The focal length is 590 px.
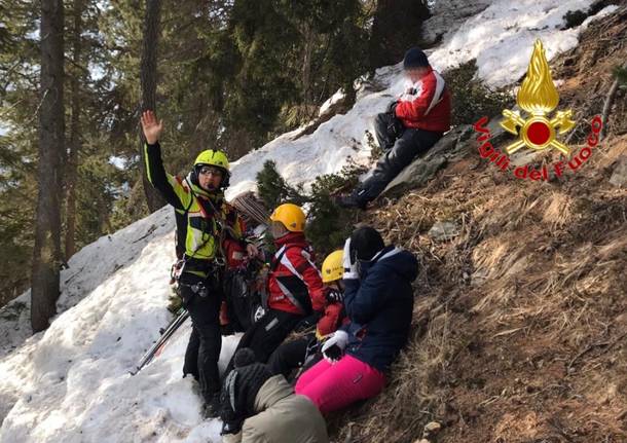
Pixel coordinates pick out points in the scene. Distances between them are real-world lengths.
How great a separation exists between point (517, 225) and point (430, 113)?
8.19 feet

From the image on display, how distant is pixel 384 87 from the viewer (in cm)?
1219

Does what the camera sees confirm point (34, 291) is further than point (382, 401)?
Yes

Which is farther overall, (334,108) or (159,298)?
(334,108)

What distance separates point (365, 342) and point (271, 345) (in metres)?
1.52

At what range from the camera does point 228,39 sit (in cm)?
1244

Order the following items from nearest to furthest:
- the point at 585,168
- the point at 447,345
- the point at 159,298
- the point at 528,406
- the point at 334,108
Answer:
the point at 528,406
the point at 447,345
the point at 585,168
the point at 159,298
the point at 334,108

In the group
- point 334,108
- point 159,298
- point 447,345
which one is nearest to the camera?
point 447,345

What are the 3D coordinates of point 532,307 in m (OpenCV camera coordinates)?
(1.75, 0.69, 4.68)

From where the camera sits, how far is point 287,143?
12.2m

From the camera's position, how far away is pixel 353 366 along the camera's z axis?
491 cm

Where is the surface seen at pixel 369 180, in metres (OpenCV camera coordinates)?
(0.75, -0.55, 7.81)

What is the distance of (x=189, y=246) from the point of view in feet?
20.7

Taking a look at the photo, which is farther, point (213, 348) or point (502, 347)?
point (213, 348)

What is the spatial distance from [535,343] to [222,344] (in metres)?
3.78

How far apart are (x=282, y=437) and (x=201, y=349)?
2.41 m

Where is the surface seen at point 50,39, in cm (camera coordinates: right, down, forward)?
(-622, -431, 1387)

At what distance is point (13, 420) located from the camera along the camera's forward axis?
823 centimetres

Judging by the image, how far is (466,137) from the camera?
7816 millimetres

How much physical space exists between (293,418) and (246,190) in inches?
265

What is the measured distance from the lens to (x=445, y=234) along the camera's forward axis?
6348 millimetres

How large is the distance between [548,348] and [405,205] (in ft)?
10.8

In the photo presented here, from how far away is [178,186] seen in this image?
6.09m
